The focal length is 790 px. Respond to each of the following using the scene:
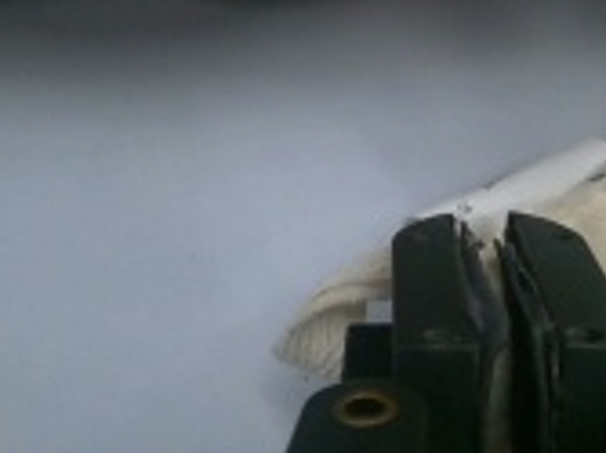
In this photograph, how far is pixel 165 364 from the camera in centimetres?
12.7

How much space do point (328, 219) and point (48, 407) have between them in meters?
0.052

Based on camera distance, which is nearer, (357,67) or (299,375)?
(299,375)

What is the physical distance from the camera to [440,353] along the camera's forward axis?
74 millimetres

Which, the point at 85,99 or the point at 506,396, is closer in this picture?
the point at 506,396

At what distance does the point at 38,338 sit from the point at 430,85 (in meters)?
0.079

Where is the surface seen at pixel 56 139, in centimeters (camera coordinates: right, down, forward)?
(-4.4, -1.6, 15.0)

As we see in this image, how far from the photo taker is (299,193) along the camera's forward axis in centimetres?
13.7

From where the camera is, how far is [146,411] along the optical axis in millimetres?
124

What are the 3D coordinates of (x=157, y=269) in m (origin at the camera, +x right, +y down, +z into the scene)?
(-0.023, 0.007, 0.135)

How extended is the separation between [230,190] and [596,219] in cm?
6.3

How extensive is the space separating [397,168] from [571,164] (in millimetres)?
33

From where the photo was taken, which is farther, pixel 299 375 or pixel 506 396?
pixel 299 375

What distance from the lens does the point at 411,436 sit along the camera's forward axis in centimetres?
6.6

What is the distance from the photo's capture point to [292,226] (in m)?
0.135

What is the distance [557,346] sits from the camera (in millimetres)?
72

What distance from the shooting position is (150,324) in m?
0.131

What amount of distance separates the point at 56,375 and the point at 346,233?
5.0 cm

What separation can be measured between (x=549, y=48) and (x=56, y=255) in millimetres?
95

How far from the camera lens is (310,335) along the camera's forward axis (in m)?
0.103

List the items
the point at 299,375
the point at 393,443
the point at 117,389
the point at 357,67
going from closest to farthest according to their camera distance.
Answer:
the point at 393,443, the point at 299,375, the point at 117,389, the point at 357,67

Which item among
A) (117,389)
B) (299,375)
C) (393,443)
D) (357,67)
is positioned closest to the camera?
(393,443)

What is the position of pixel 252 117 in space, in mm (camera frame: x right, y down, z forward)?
(-8, -20, 146)
